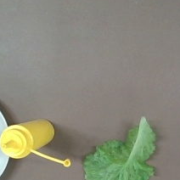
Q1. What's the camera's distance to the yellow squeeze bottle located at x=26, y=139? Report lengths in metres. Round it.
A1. Approx. 0.46 metres.

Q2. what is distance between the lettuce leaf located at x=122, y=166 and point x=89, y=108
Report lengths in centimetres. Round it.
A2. Approx. 12 centimetres.

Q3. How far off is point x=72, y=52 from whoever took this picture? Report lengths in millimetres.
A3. Approx. 601 millimetres.

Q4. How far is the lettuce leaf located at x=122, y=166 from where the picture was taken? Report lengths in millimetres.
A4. Approx. 571 millimetres.

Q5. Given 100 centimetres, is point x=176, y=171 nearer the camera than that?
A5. Yes.

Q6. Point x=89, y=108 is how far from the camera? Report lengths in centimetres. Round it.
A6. Approx. 60 centimetres.

